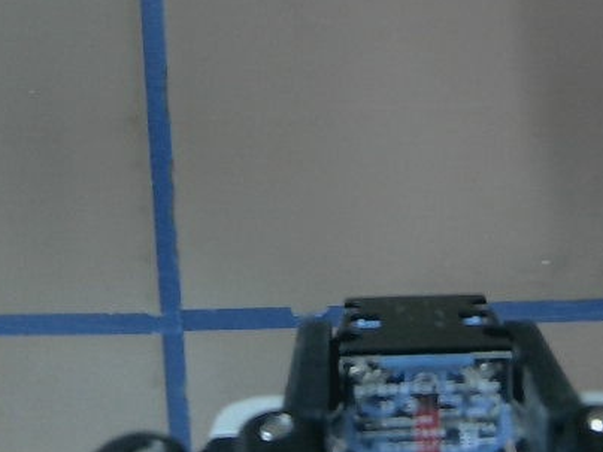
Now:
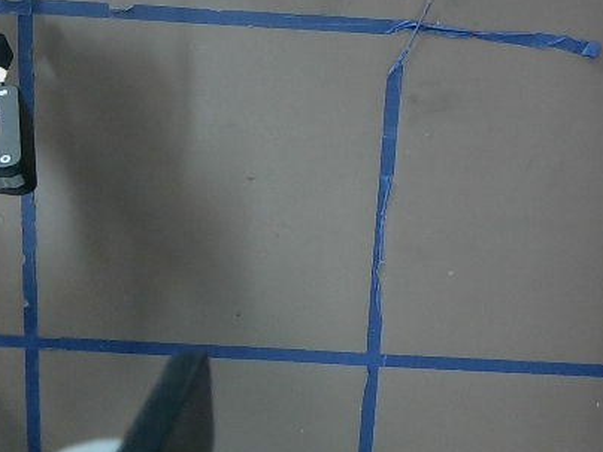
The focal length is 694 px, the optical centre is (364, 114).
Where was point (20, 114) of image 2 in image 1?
moved
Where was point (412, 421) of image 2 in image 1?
out of view
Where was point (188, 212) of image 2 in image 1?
out of view
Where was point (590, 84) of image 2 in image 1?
out of view
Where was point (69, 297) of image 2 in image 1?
out of view
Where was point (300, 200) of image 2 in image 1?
out of view
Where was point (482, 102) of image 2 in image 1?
out of view
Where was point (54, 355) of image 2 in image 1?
out of view
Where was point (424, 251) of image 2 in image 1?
out of view
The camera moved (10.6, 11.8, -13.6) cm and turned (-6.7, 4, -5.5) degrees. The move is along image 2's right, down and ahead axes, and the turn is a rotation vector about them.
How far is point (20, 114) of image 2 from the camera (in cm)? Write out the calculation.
In image 1: it moved, so can't triangulate
Estimated depth ≈ 38.9 cm
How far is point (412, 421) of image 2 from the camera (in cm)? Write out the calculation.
In image 1: out of view, so can't triangulate
Estimated depth ≈ 50.0 cm
